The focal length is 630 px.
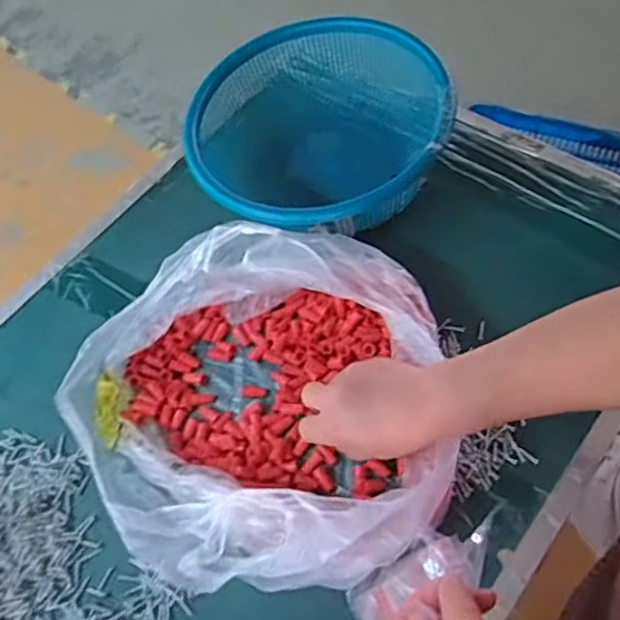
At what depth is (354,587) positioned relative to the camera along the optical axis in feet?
1.67

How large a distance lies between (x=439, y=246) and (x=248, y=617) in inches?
15.59

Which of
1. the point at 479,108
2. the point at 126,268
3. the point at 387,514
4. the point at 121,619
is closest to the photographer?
the point at 387,514

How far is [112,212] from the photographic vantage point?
771mm

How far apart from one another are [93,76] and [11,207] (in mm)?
536

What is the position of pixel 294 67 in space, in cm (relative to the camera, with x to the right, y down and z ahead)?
(-2.0, -31.3, 80.1)

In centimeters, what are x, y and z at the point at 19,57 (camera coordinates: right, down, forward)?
(-106.4, -92.7, 231.0)

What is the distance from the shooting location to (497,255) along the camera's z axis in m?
0.67

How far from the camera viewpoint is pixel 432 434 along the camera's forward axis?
1.627ft

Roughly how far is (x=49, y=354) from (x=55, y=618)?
264 millimetres

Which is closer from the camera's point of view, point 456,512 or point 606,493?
point 456,512

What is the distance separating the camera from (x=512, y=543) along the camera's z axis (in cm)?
53.8

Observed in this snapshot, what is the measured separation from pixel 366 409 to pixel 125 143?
5.618 feet

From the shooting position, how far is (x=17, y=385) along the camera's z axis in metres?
0.69

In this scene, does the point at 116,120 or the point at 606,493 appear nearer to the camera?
the point at 606,493

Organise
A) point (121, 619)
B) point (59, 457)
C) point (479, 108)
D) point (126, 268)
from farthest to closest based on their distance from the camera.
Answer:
1. point (479, 108)
2. point (126, 268)
3. point (59, 457)
4. point (121, 619)

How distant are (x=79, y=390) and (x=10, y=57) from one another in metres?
2.15

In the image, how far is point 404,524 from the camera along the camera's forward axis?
0.50 metres

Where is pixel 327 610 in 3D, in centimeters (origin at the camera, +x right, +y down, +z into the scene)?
(1.5, 24.6, 53.9)

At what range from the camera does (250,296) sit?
2.185 ft

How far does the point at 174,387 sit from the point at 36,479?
0.15 meters

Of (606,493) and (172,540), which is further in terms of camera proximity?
(606,493)

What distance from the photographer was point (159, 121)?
2014 mm
